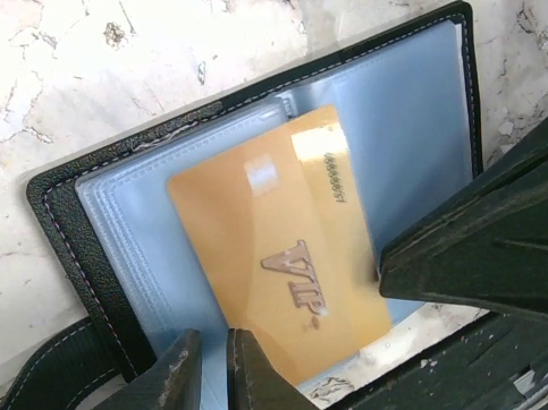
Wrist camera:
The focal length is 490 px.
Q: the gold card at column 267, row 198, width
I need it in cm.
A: ~5.5 cm
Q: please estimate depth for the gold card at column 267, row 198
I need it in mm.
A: ~144 mm
